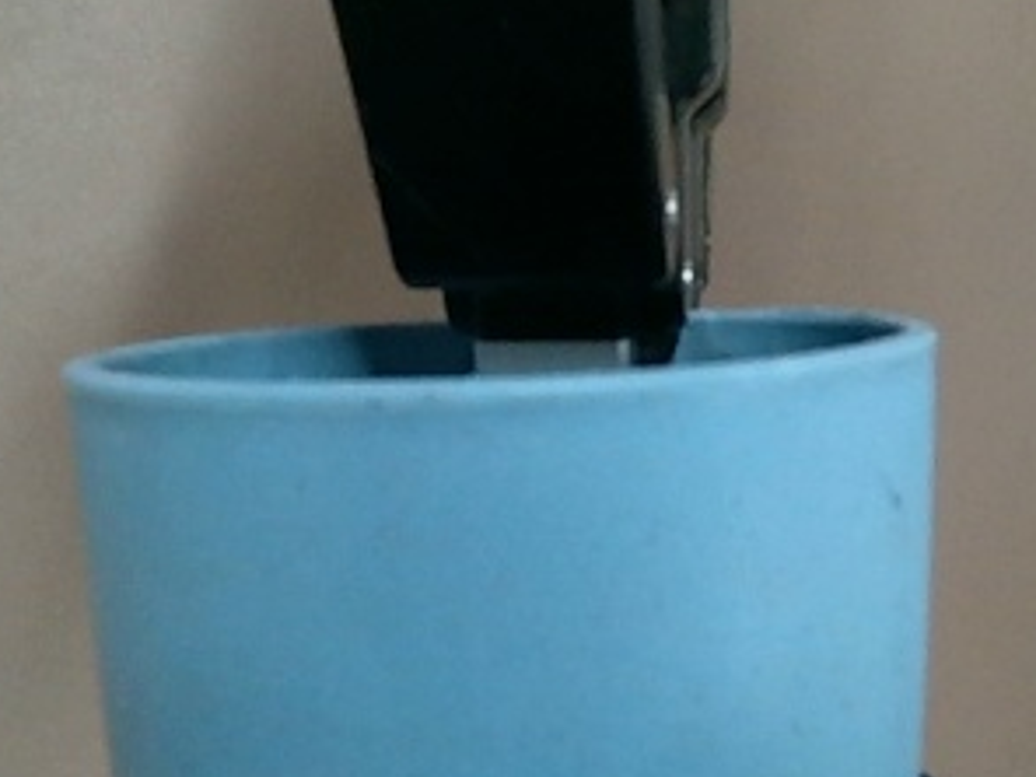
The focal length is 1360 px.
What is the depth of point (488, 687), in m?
0.087
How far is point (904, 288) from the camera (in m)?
0.510
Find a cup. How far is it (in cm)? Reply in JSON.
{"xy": [516, 680], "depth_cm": 8.7}
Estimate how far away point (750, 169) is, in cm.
49.2
